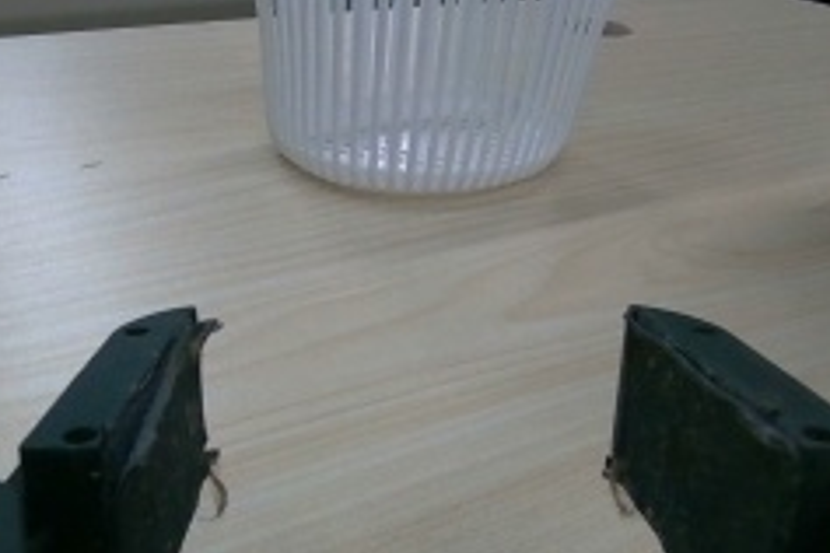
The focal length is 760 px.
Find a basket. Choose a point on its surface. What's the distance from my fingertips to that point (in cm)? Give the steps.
Where the fingertips would meet: at (415, 355), depth ≈ 11.4 cm
Basket: at (439, 43), depth ≈ 26.1 cm
Ahead = object depth - fingertip depth = 26.1 - 11.4 = 14.7 cm
Right of the fingertips ≈ 2.1 cm
Down from the fingertips ≈ -9.7 cm
Total distance = √(ahead² + right² + down²) = √(14.7² + 2.1² + (-9.7)²) = 17.7 cm
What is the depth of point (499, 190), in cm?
30.2
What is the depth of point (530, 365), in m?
0.206
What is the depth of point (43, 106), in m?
0.359
